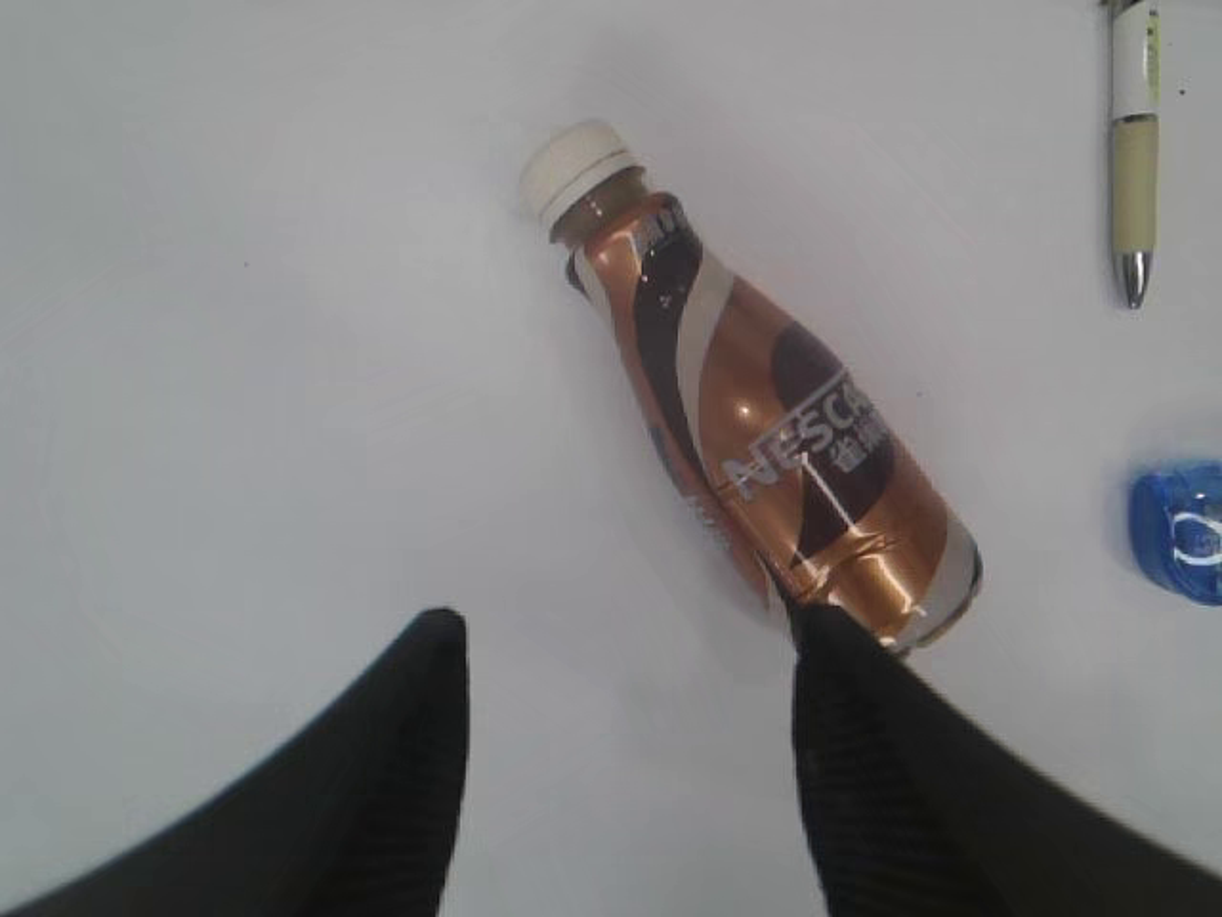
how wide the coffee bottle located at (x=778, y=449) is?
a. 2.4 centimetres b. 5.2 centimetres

b

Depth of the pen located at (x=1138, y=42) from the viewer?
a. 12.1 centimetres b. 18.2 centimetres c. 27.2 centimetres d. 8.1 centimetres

c

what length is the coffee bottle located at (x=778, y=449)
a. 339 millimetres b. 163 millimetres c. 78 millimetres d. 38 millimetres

b

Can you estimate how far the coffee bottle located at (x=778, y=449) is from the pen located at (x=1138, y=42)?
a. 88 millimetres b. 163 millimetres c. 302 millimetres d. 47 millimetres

b

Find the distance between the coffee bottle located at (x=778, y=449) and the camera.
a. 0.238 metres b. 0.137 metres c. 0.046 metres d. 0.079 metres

a

